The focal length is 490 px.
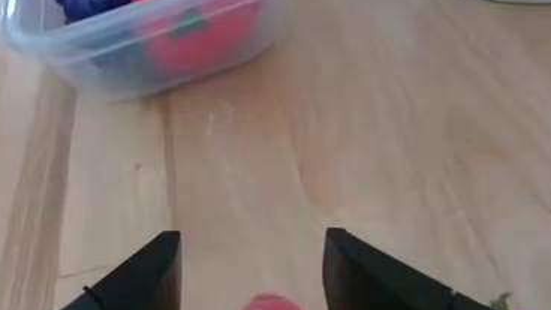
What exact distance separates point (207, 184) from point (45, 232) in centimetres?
6.6

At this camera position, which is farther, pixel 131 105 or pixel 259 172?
pixel 131 105

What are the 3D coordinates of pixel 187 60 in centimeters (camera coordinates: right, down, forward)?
(-3.7, -3.9, 20.2)

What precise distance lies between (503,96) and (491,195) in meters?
0.04

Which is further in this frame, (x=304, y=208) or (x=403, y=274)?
(x=304, y=208)

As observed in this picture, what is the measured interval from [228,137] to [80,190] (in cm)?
6.4

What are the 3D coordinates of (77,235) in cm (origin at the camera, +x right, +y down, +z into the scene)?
(-7.5, 3.1, 17.5)

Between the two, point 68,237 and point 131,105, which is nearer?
point 68,237

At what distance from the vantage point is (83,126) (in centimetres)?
21.3

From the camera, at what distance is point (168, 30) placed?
0.601 ft

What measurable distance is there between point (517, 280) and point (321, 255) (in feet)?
0.18

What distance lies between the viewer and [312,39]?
0.730ft

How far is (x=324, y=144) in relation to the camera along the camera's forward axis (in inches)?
7.26

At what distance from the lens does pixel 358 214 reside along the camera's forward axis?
6.44 inches

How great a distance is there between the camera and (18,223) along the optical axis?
183 millimetres

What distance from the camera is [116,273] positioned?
0.257ft

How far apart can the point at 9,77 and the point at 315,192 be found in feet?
0.60

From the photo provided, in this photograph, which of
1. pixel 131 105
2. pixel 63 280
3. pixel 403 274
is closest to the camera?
pixel 403 274

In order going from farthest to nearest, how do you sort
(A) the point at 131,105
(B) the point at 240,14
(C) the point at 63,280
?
1. (A) the point at 131,105
2. (B) the point at 240,14
3. (C) the point at 63,280

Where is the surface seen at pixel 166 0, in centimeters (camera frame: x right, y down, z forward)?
(-3.9, -5.5, 17.0)

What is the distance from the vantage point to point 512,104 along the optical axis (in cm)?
18.2

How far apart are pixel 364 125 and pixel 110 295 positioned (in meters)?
0.13

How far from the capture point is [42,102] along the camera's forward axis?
0.23 metres
